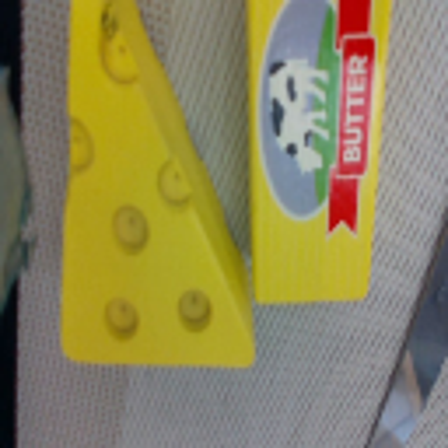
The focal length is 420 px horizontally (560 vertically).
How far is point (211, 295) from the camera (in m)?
0.112
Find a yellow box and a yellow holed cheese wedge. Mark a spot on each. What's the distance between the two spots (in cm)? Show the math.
Yellow box: pixel (316, 68), depth: about 10.4 cm
Yellow holed cheese wedge: pixel (155, 274), depth: about 11.0 cm
Gap in the image plane: about 5.5 cm
Depth gap = 11.0 - 10.4 = 0.6 cm
Total distance = sqrt(gap in the image plane^2 + depth gap^2) = sqrt(5.5^2 + 0.6^2) = 5.5 cm
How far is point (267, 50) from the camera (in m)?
0.102
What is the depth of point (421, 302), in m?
0.142
